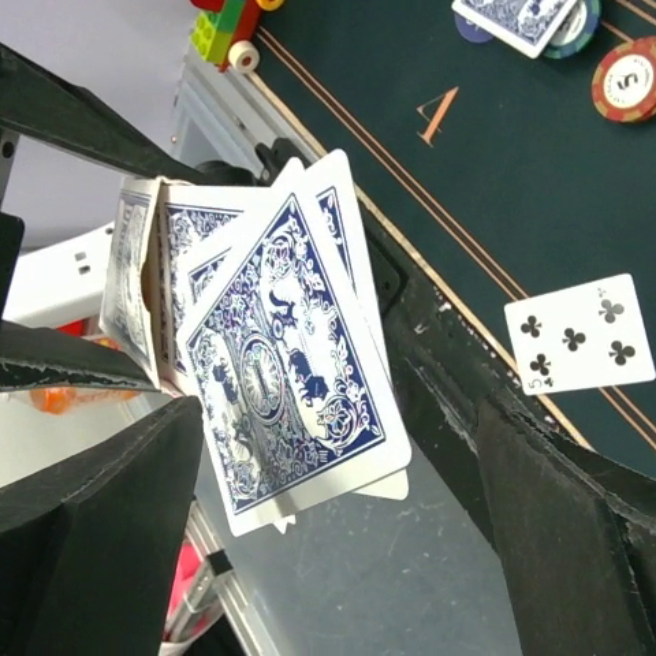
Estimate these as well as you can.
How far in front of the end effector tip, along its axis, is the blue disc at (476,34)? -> Approx. 12.8 inches.
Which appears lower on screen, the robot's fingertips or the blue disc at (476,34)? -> The robot's fingertips.
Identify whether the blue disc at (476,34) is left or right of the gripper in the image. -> Right.
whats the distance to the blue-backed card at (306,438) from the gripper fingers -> Approx. 0.9 inches.
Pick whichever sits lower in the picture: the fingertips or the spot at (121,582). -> The spot at (121,582).
